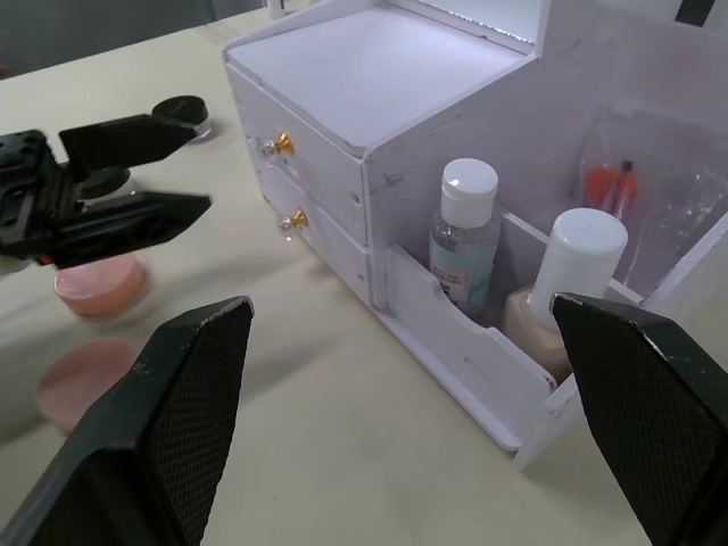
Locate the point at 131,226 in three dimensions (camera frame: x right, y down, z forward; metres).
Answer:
(-0.110, -0.019, 0.214)

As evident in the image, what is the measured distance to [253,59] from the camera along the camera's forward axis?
0.896 feet

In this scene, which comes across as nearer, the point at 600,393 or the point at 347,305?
the point at 600,393

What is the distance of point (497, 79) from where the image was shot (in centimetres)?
21.2

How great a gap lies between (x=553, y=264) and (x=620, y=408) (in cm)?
9.5

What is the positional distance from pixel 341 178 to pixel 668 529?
185 mm

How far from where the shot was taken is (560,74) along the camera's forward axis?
23.7 centimetres

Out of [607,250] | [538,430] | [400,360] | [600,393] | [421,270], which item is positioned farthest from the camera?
[400,360]

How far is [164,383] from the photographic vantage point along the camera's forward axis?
0.207ft

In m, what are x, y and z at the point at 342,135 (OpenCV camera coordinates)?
(-0.009, -0.060, 0.205)

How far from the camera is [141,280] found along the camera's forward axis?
316 mm

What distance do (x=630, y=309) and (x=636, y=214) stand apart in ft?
0.748

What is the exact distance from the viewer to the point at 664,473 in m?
0.067

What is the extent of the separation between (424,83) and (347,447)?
0.624ft

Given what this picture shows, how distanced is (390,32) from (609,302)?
0.255 meters

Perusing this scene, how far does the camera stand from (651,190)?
0.274m

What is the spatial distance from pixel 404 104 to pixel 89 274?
0.245 metres

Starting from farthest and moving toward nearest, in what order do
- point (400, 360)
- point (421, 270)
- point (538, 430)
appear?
point (400, 360) > point (421, 270) > point (538, 430)

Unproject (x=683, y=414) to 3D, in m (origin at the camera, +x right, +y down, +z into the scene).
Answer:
(0.045, 0.021, 0.063)

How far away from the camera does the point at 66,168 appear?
254mm

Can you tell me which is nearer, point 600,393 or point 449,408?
point 600,393

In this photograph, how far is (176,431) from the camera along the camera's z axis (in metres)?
0.063

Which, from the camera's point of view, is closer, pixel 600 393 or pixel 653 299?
pixel 600 393
